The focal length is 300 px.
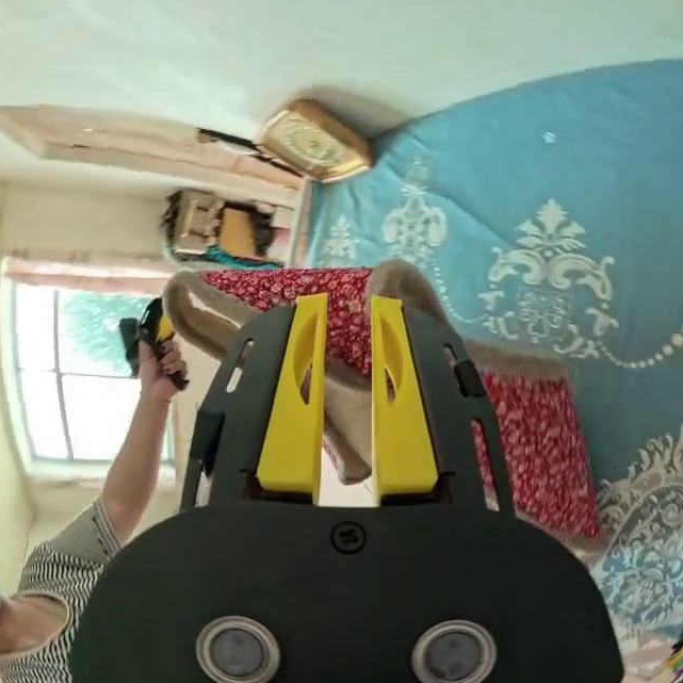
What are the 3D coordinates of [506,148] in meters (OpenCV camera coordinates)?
(0.341, -0.389, 0.473)

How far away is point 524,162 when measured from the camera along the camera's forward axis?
1.458ft

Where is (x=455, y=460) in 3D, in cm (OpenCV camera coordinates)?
(2.7, 2.9, 6.5)

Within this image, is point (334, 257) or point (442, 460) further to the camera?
point (334, 257)

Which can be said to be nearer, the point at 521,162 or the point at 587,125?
the point at 587,125

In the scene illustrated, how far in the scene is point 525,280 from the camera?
1.535ft

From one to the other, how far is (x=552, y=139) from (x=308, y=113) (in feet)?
2.030

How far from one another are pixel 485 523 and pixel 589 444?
1.635ft

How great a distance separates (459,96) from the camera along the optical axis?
1.763 feet

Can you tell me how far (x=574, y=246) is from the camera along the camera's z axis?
0.386m

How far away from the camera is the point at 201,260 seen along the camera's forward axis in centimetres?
223.6

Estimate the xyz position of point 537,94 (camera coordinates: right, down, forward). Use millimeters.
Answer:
(402, -494, 389)

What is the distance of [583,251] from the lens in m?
0.374

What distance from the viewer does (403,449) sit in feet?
0.227

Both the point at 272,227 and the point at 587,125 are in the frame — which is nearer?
the point at 587,125

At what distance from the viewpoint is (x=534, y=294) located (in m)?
0.455

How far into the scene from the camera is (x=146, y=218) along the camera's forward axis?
2.327 metres

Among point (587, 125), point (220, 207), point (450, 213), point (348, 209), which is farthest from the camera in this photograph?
point (220, 207)

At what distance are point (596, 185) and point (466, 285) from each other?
0.321 metres

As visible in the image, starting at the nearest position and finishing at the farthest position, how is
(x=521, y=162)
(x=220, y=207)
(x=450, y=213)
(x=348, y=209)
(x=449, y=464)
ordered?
(x=449, y=464) → (x=521, y=162) → (x=450, y=213) → (x=348, y=209) → (x=220, y=207)

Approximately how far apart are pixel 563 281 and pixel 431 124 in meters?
0.551

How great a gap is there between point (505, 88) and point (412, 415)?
2.534 feet
